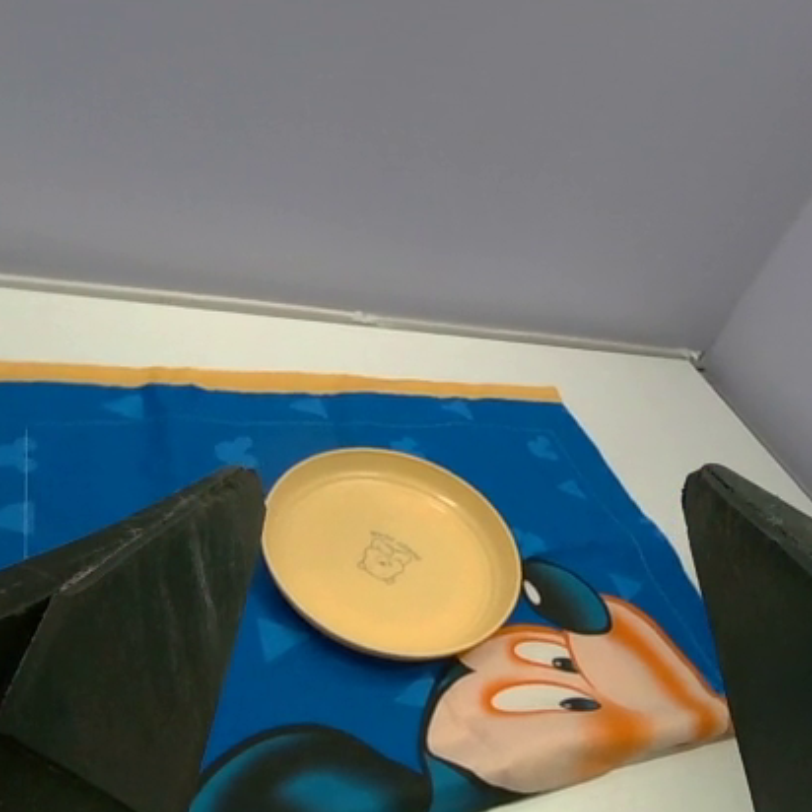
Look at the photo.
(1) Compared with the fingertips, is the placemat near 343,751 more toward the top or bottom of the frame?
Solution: The placemat near 343,751 is closer to the bottom edge than the fingertips.
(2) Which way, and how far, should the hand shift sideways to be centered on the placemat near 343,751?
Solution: Relative to the jaws, the side-to-side position of the placemat near 343,751 is 8.8cm left.
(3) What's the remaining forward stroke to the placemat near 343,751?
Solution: The placemat near 343,751 lies ahead of the gripper tips, along the gripper axis, by 3.9cm.
